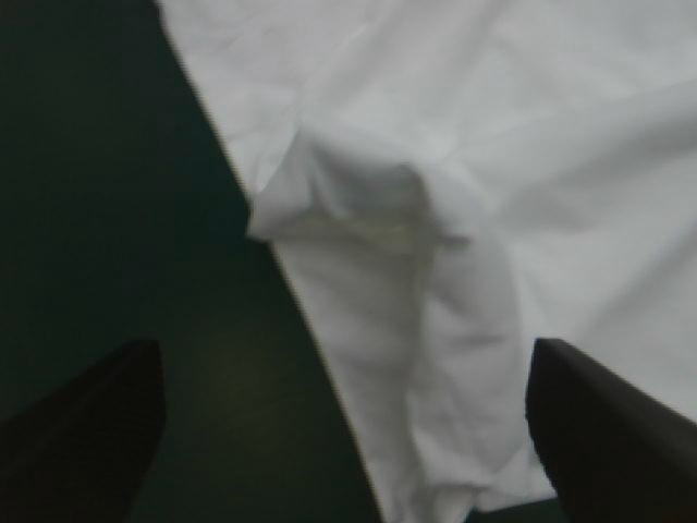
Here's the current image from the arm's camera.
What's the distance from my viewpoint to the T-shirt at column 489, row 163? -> 26.4 cm
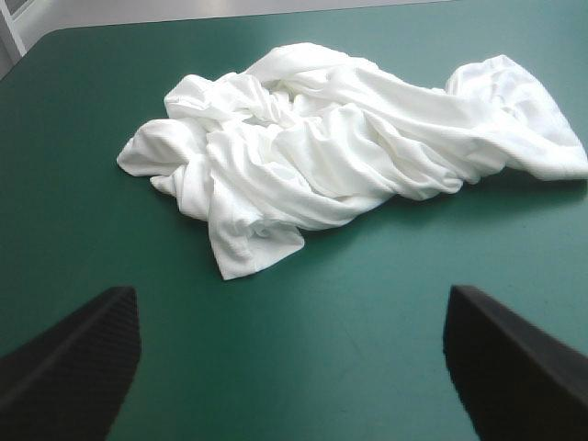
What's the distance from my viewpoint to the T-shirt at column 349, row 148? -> 33.2 cm
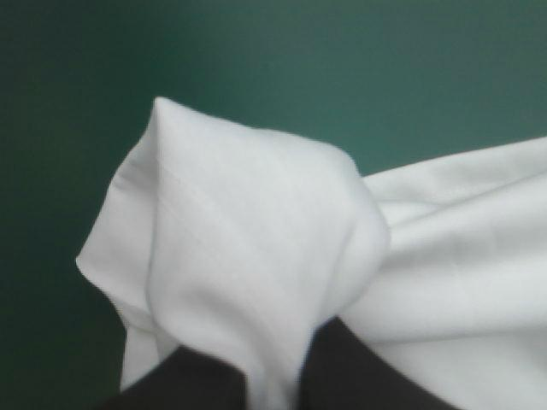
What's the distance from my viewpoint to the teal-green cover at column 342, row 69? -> 18.5 cm
